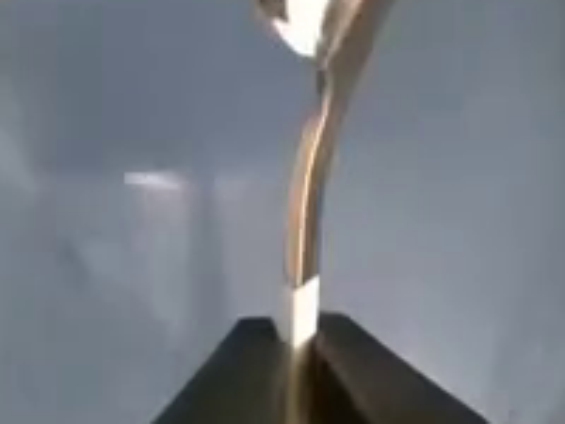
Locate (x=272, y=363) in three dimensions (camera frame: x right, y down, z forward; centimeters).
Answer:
(-0.1, 1.5, 9.0)

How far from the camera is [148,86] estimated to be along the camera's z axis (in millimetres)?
146

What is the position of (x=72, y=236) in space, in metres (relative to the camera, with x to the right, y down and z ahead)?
(-0.036, 0.004, 0.152)

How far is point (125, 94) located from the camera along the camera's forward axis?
14.6 cm

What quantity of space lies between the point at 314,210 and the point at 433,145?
0.02m

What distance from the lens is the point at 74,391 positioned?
0.533 feet

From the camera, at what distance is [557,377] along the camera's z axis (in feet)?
0.60

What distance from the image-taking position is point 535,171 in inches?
6.53

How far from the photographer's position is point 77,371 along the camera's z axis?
0.16 m

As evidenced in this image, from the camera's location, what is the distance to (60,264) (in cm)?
15.3

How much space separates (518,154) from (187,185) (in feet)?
0.19

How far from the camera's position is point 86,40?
0.14 meters

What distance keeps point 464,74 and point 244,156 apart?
0.129 feet

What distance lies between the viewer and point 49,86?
0.467 ft

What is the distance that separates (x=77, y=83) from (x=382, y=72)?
0.164 ft

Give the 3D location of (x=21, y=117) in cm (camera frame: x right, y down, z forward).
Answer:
(-4.2, -1.5, 14.3)
